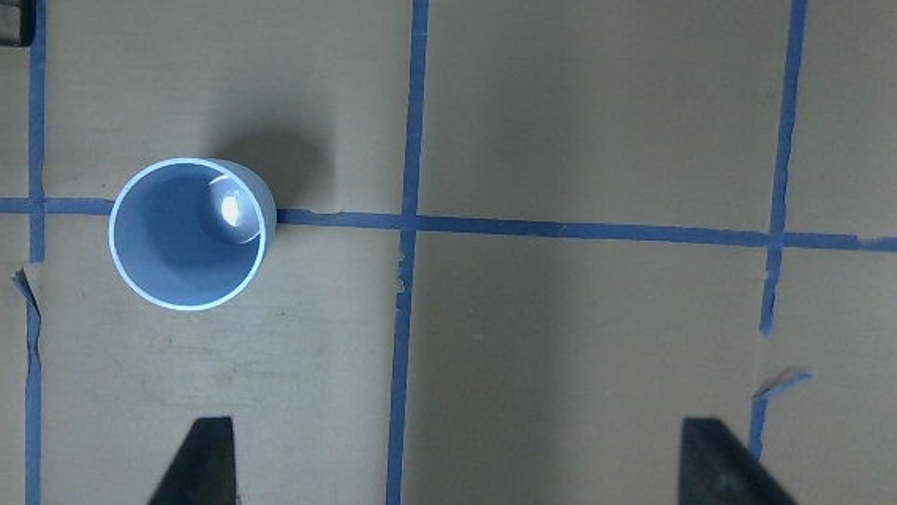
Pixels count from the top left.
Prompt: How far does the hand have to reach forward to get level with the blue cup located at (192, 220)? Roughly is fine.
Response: approximately 32 cm

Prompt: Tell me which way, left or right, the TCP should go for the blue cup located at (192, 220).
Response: left

